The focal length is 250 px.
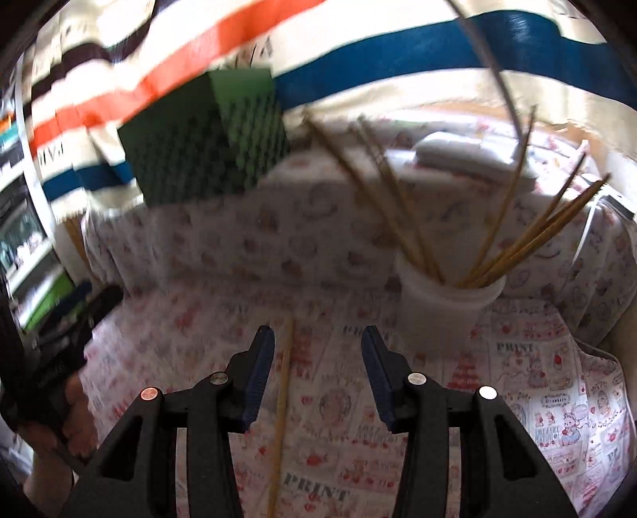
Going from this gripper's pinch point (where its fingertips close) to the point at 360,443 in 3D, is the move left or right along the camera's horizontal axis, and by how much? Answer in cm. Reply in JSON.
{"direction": "right", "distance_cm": 3.3}

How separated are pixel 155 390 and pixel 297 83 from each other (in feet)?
1.151

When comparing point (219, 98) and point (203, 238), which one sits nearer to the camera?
point (219, 98)

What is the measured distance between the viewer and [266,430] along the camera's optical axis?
0.593 feet

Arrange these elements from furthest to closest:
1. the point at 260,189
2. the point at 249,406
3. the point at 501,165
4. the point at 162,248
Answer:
the point at 162,248, the point at 260,189, the point at 501,165, the point at 249,406

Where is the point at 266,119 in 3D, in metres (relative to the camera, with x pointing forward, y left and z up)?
(0.240, 0.060, 0.172)

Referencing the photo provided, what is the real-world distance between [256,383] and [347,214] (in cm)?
19.0

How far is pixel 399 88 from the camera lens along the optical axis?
22.3 centimetres

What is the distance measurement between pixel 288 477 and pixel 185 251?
335 millimetres

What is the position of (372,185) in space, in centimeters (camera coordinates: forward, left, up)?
(20.9, -4.9, 7.6)

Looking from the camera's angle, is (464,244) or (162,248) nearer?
(464,244)

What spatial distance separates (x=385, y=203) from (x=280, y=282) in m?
0.180

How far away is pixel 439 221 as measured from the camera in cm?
21.0

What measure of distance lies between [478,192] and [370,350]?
0.179 meters

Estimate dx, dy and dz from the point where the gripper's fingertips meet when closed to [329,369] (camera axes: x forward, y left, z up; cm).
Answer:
(9.6, -1.0, -6.1)

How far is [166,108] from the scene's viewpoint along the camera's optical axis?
0.544ft

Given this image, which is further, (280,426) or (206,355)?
(206,355)

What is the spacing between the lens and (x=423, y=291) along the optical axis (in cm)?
16.2

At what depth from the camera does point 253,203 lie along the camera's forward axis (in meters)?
0.255

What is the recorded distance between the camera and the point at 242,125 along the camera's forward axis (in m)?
0.198

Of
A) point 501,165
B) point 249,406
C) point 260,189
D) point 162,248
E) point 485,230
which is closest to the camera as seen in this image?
point 249,406

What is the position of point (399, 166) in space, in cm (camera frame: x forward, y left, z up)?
(21.5, -7.8, 10.0)

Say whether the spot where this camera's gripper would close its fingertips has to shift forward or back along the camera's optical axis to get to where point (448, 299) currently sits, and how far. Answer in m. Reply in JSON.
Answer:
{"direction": "forward", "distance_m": 0.022}

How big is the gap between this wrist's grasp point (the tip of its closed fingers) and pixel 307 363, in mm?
120

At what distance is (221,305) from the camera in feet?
1.036

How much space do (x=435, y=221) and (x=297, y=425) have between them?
0.226 meters

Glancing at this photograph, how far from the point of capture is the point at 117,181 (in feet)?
1.025
